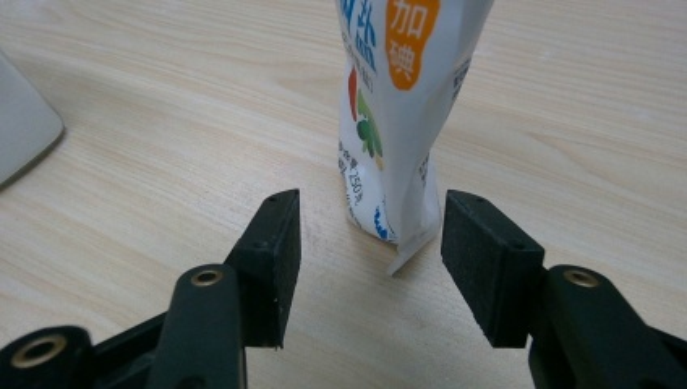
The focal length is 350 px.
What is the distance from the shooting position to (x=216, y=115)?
212mm

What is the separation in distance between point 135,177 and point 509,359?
0.639ft

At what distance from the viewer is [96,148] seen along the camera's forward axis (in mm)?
199

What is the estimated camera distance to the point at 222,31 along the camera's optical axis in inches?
10.54

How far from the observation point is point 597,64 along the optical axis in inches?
9.38

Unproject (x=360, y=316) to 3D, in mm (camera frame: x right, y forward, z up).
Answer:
(7, 142, -50)

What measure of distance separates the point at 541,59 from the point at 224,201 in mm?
229

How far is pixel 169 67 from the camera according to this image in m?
0.242

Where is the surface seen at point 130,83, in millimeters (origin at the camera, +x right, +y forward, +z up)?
(-141, 232, 73)

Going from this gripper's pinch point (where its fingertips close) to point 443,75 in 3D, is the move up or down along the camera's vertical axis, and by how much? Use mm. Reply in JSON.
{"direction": "up", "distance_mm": 28}

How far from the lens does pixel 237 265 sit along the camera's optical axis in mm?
71

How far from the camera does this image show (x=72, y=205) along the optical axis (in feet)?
0.579

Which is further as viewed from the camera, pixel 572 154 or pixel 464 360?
pixel 572 154

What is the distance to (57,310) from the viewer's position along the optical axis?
14.5 cm

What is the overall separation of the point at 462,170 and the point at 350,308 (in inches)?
3.68

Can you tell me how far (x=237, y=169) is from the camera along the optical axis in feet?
0.619

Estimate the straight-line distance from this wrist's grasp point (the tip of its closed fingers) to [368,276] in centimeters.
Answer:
4.9

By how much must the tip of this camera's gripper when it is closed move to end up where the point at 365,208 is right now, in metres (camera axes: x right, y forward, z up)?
(0.000, 0.024, 0.001)

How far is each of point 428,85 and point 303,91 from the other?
16.9 centimetres

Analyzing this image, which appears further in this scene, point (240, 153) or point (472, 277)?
point (240, 153)

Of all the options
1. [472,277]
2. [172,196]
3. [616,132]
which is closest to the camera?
[472,277]

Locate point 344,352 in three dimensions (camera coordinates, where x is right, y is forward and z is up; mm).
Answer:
(1, 134, -60)

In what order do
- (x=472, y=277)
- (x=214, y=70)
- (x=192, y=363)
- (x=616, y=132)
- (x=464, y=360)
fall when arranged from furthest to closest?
(x=214, y=70)
(x=616, y=132)
(x=464, y=360)
(x=472, y=277)
(x=192, y=363)

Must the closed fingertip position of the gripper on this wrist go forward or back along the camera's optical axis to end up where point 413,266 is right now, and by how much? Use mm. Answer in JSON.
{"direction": "forward", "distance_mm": 42}

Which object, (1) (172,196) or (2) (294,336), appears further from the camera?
(1) (172,196)

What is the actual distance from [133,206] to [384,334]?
0.136m

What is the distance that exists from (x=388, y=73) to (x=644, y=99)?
0.232 meters
